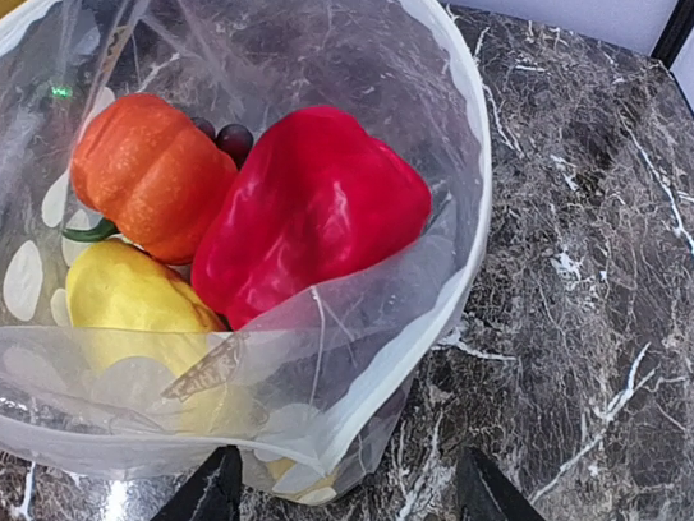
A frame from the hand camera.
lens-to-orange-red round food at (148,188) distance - 14.4 cm.
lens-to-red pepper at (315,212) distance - 13.4 cm.
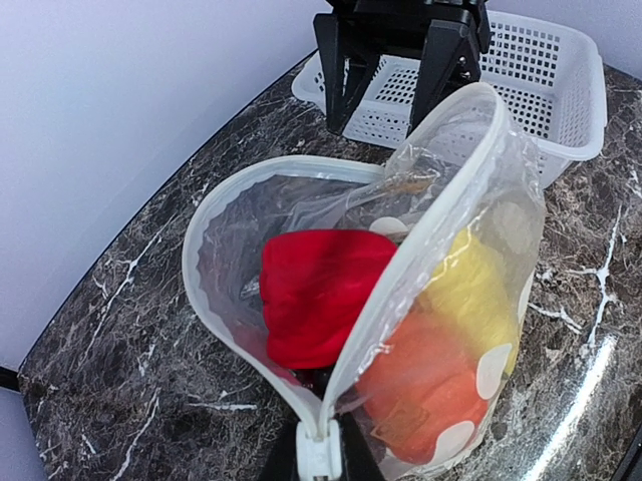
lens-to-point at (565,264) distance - 28.4 cm.
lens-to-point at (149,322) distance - 40.8 cm.
